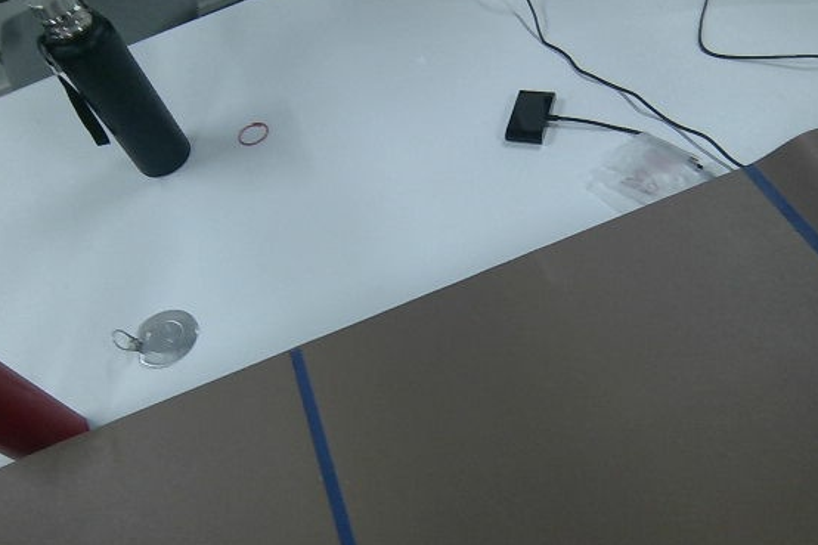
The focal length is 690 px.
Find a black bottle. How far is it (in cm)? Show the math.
Location: (83, 43)
Edge pixels: (85, 97), (132, 58)
Span in pixels = sqrt((132 - 85)^2 + (97 - 58)^2) = 61 px
True span: about 6.7 cm
Distance = focal length * true span / span in pixels = 690 * 6.7 / 61 = 75.8 cm
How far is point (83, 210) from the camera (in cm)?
83.8
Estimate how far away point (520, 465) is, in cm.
46.5
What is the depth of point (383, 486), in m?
0.47
